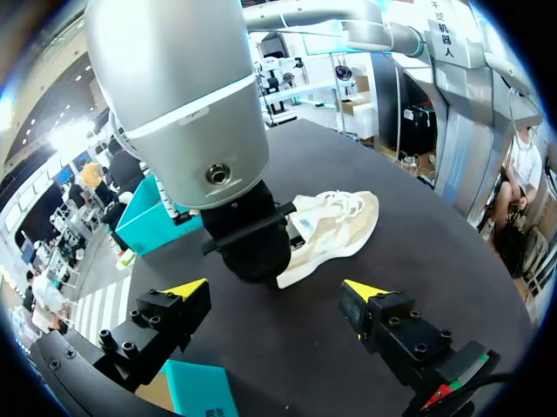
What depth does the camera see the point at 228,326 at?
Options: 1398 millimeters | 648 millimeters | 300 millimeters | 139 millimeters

300 millimeters

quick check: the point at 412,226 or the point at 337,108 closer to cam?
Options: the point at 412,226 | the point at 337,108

the point at 412,226

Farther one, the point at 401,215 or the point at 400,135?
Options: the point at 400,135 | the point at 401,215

the point at 400,135

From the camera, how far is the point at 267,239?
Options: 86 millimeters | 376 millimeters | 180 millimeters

180 millimeters

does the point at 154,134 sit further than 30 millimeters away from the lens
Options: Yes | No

Yes

